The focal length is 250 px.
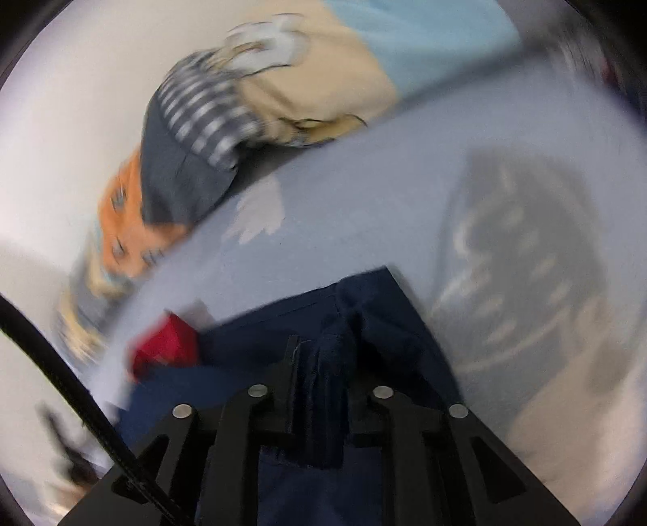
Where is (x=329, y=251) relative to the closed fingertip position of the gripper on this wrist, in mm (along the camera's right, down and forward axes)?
(5, -52, 23)

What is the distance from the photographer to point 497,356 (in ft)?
0.252

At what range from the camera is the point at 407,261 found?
118mm

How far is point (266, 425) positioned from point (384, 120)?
22.0 cm

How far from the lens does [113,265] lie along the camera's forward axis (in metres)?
0.283

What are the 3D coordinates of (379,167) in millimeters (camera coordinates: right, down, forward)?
(41, -76, 156)

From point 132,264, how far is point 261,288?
260 mm

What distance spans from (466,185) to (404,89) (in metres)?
0.108

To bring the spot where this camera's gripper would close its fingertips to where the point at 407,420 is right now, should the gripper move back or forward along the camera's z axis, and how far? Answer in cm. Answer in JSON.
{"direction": "back", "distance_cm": 6.8}

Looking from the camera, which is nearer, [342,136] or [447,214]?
[447,214]

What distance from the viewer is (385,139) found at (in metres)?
0.164

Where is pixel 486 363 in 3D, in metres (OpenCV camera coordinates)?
(0.067, 0.035, 0.079)

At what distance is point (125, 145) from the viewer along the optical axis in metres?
0.544

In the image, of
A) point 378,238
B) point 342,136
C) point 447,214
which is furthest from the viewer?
point 342,136

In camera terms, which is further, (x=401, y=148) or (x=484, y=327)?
(x=401, y=148)

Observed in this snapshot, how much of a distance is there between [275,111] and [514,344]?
217 mm

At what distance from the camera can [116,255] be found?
0.272m

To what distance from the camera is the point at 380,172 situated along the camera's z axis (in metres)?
0.153

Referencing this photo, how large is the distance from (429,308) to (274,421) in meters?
0.079

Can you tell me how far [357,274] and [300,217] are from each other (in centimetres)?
7.9

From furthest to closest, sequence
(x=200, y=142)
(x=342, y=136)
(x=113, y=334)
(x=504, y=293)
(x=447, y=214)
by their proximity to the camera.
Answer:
1. (x=113, y=334)
2. (x=342, y=136)
3. (x=200, y=142)
4. (x=447, y=214)
5. (x=504, y=293)

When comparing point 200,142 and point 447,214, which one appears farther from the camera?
point 200,142

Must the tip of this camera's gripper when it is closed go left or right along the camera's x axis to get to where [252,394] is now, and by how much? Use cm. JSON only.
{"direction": "left", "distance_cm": 2.3}

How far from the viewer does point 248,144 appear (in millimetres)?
179

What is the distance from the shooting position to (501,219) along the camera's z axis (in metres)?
0.094

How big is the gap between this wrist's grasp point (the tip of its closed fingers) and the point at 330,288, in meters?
0.032

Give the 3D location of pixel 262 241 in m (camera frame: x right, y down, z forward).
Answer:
(-0.047, -0.030, 0.201)
